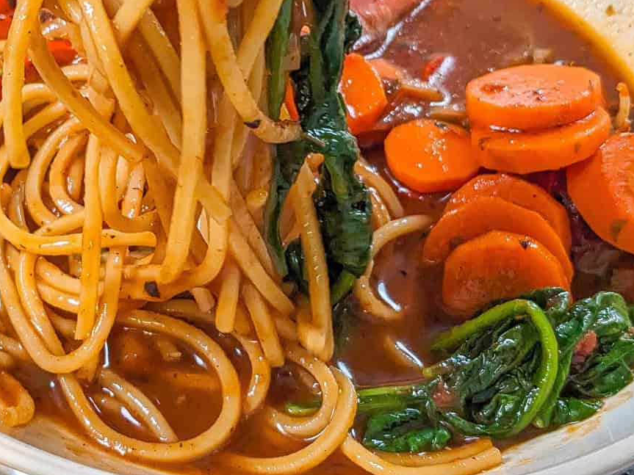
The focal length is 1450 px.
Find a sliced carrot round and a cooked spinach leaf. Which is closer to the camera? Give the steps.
Sliced carrot round: at (488, 221), depth ≈ 31.8 cm
Cooked spinach leaf: at (514, 371), depth ≈ 28.8 cm
Depths: 28.8 < 31.8
Closer: cooked spinach leaf
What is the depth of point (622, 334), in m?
0.292
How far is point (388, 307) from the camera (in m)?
0.312
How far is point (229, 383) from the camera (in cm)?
29.4
